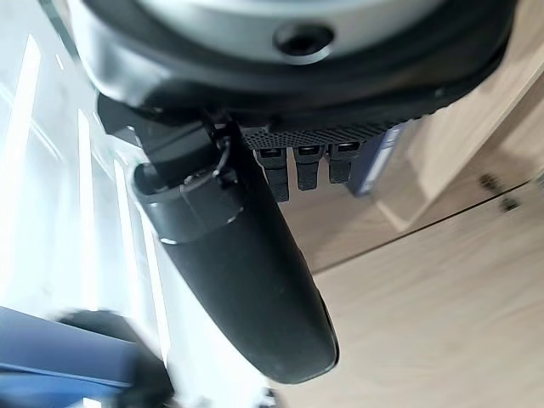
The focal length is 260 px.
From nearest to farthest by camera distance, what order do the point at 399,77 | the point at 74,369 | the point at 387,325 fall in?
the point at 399,77 < the point at 74,369 < the point at 387,325

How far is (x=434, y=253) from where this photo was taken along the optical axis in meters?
0.540

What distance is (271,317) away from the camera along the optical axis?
0.081 meters

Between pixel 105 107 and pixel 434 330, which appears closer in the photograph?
pixel 105 107

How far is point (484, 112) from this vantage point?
1.103ft

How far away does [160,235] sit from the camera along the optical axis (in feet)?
0.236

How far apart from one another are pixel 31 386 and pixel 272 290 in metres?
0.254

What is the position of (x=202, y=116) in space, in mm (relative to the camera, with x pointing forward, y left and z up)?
(61, 16, 23)

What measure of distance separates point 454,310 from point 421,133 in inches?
14.07

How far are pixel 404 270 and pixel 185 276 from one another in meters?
0.551

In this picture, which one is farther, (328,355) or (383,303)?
(383,303)

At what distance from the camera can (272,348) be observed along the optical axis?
0.087m

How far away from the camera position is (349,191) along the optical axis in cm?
63.8

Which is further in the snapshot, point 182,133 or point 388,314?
point 388,314

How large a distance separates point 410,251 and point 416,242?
24mm

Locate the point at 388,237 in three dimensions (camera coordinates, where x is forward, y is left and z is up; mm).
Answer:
(562, -265, -54)

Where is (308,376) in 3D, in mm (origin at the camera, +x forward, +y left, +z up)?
(98, -15, -63)

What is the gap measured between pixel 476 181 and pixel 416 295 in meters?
0.333

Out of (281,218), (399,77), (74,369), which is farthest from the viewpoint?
(74,369)

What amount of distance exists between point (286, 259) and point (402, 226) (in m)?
0.556

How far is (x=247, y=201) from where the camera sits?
6.7cm

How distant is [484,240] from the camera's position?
1.812 ft

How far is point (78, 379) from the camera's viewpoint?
186 millimetres
